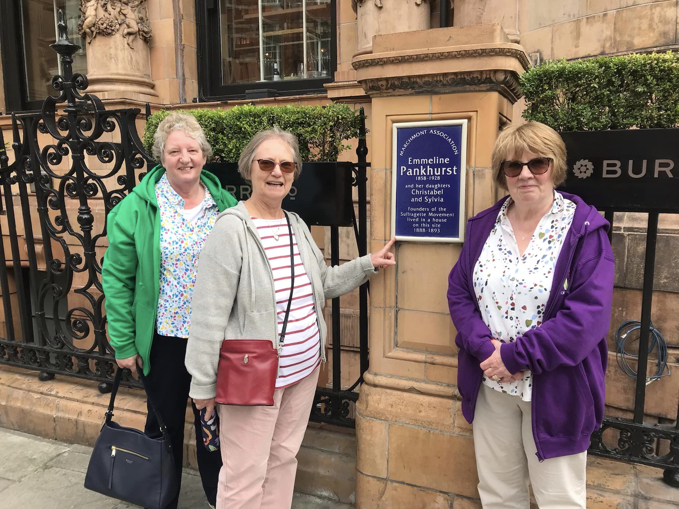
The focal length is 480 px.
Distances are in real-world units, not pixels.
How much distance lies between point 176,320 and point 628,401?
176 inches

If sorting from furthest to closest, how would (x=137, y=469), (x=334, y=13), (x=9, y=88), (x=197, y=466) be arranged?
(x=9, y=88)
(x=334, y=13)
(x=197, y=466)
(x=137, y=469)

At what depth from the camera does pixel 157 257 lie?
2.53 metres

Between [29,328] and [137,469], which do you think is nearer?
[137,469]

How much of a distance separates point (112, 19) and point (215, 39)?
1560 millimetres

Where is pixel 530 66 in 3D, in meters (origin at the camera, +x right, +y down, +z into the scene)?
(1.05, -1.03, 2.66)

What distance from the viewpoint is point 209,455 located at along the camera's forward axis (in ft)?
9.57

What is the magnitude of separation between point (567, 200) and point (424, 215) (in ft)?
2.41

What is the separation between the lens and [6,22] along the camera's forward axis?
923 cm

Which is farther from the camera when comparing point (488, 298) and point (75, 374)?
point (75, 374)

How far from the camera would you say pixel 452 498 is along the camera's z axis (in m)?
2.76

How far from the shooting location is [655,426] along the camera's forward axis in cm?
269

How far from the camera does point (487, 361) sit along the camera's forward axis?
2057 mm

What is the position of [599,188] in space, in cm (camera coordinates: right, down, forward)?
(128, -33, 238)

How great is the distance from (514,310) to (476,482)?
1.22 meters

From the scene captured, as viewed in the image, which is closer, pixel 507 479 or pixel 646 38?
pixel 507 479

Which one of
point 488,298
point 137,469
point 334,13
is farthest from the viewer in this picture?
point 334,13

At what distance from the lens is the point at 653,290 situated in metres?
4.80

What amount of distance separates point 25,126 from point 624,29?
5.82 metres

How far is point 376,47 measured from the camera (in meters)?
2.62

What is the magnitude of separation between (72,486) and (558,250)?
3542mm

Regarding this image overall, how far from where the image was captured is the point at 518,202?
2094 mm

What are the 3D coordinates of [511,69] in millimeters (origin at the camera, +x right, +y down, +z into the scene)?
(840, -908, 2367)
